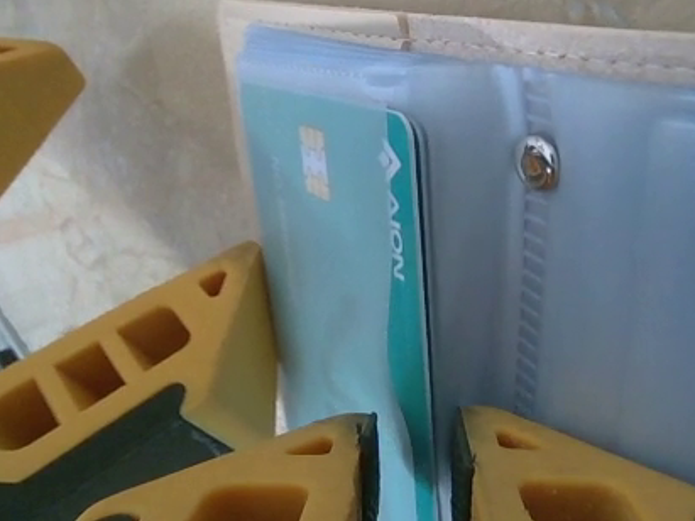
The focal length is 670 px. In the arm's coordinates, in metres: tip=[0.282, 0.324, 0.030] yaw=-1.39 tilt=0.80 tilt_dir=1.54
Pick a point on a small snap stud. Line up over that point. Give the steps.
Small snap stud: pixel (540, 159)
Where the gripper would land: (434, 428)
Offset right in the image ≈ 0.010 m
Offset up in the image ≈ 0.040 m
Image right, in the arm's axes = (cos(yaw), sin(yaw)) = (cos(-1.39), sin(-1.39)) = (0.180, -0.984)
Image up, in the arm's axes = (-sin(yaw), cos(yaw)) = (0.984, 0.180)
Move = offset right × image right + offset up × image up = 0.010 × (0.180, -0.984) + 0.040 × (0.984, 0.180) = (0.041, -0.003) m
Target = tip + move = (0.282, 0.324) + (0.041, -0.003) = (0.323, 0.321) m
Distance to move = √(0.041² + (-0.003)²) = 0.041 m
Lined up to begin with (within 0.02 m)? 0.041 ≥ 0.02, so no
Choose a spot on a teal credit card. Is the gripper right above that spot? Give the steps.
Teal credit card: pixel (328, 305)
Where the gripper would land: (434, 428)
Offset right in the image ≈ -0.026 m
Offset up in the image ≈ 0.010 m
Image right, in the arm's axes = (cos(yaw), sin(yaw)) = (cos(-1.39), sin(-1.39)) = (0.180, -0.984)
Image up, in the arm's axes = (-sin(yaw), cos(yaw)) = (0.984, 0.180)
Move = offset right × image right + offset up × image up = -0.026 × (0.180, -0.984) + 0.010 × (0.984, 0.180) = (0.005, 0.027) m
Target = tip + move = (0.282, 0.324) + (0.005, 0.027) = (0.287, 0.351) m
Distance to move = √(0.005² + 0.027²) = 0.027 m
Lined up (within 0.02 m)? 0.027 ≥ 0.02, so no
